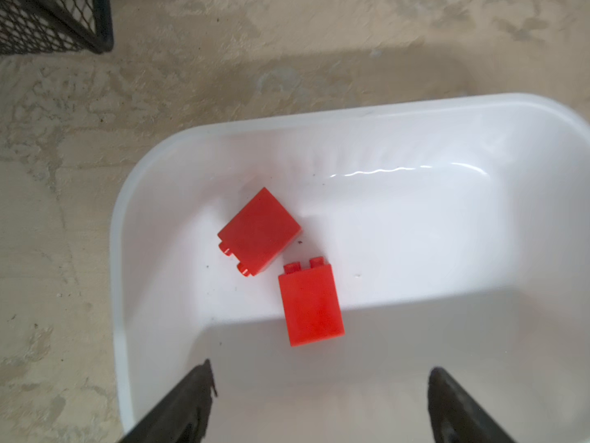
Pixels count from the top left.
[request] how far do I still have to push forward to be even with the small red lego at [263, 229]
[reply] 8.1 cm
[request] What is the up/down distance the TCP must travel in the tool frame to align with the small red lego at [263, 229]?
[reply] up: 1.5 cm
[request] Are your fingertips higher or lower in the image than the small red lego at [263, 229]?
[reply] lower
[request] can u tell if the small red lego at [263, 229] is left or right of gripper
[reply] left
